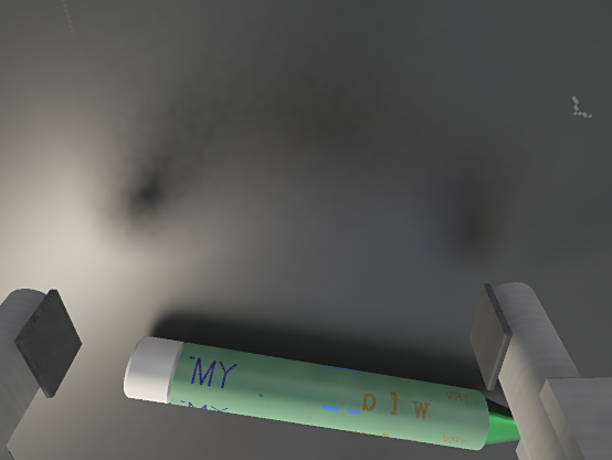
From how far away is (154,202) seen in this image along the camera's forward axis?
0.378ft

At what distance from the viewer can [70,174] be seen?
0.368ft

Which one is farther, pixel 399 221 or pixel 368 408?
pixel 368 408

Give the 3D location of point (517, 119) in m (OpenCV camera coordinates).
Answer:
(0.046, -0.024, 0.094)

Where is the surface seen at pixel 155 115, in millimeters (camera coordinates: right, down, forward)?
(-34, -26, 101)

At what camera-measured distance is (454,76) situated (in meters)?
0.090

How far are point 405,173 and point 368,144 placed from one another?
0.012 meters

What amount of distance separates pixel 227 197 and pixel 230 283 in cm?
2.9

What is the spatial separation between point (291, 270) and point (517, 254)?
0.198 feet

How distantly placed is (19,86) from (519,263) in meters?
0.127

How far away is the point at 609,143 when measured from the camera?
95 mm

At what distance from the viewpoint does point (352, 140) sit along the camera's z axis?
0.100 metres

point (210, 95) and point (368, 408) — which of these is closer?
point (210, 95)

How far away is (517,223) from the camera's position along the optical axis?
0.110 metres

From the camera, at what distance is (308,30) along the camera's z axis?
8.7 centimetres

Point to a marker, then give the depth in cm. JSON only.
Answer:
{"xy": [315, 395], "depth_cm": 13.4}

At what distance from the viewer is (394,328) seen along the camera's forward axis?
0.445 feet
